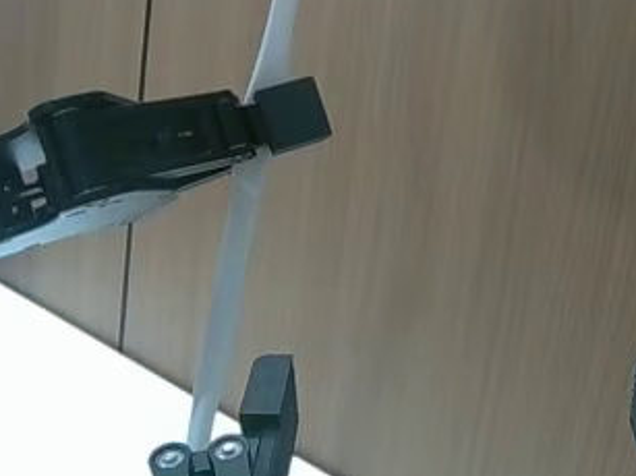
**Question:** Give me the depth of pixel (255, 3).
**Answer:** 53.2 cm

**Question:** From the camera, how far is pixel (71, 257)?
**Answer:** 72.2 cm

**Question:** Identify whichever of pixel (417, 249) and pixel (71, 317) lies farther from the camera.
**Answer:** pixel (71, 317)

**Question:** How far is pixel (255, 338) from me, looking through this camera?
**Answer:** 56.8 cm

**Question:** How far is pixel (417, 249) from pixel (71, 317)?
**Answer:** 38.0 cm

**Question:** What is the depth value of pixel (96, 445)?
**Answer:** 54.4 cm

